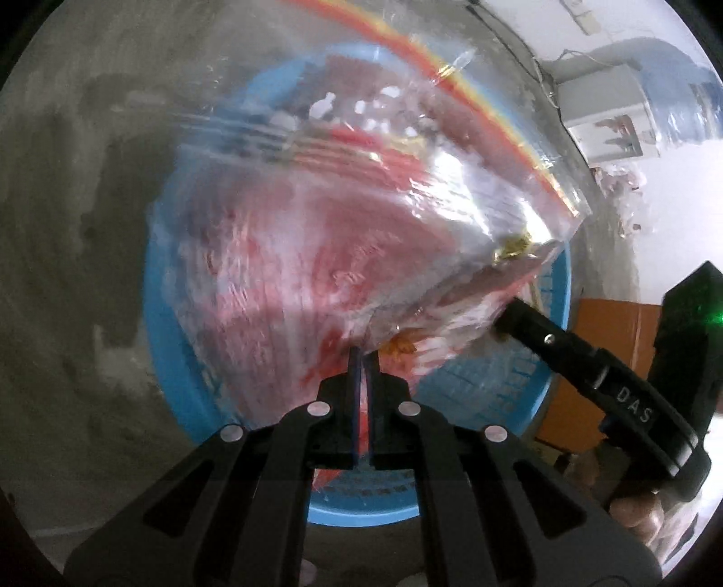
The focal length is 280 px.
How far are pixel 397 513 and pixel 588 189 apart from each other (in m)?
1.10

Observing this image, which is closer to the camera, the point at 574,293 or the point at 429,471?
the point at 429,471

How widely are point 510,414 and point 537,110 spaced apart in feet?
2.60

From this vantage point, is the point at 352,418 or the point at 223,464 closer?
the point at 223,464

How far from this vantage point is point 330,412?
75mm

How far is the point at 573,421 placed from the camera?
507 mm

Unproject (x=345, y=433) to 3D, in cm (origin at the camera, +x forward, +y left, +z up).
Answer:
(7.1, 0.5, -4.1)

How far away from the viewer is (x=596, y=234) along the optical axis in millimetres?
747

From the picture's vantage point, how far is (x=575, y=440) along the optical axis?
462 mm

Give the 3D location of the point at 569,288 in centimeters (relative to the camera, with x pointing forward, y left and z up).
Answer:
(16.8, -15.5, -0.1)

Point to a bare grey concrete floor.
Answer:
[82, 226]

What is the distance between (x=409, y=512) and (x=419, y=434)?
9.9cm

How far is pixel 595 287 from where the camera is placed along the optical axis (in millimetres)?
744

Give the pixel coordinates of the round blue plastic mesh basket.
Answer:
(497, 393)

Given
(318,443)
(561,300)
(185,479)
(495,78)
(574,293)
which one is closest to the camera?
(185,479)

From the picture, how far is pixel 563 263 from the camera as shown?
167mm

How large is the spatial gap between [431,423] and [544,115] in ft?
2.92

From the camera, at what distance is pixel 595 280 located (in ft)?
2.42

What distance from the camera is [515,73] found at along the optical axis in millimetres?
505
